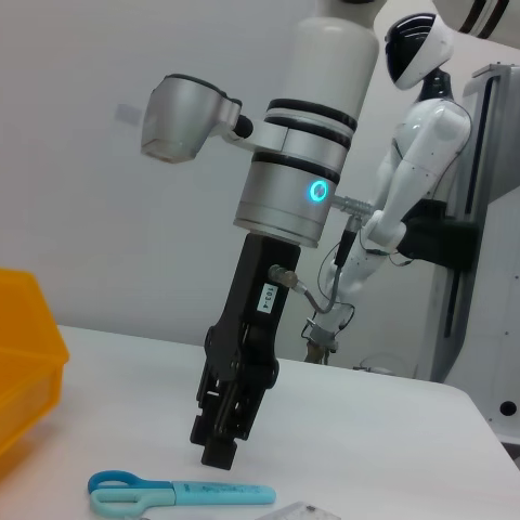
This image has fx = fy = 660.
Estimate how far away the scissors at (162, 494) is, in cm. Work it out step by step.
Real size: about 12.3 cm
Edge pixels: (90, 494), (275, 494)
Size in the image = 275 - 90 = 185 px
Distance = focal length * real size / size in the image = 660 * 12.3 / 185 = 43.9 cm
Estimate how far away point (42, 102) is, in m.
0.79
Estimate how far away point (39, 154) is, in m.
0.80
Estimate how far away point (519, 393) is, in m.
1.82
